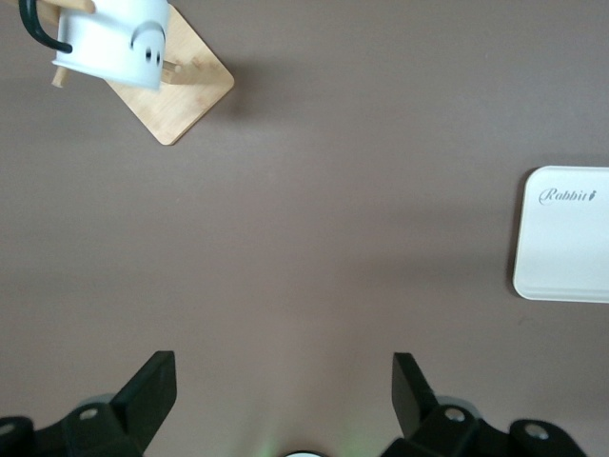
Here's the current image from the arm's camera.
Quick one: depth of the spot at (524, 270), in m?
0.611
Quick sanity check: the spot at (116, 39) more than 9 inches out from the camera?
yes
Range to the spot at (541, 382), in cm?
64.9
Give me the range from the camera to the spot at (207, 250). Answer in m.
0.641
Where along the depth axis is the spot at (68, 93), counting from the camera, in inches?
23.9
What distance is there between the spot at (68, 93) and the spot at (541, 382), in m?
0.953
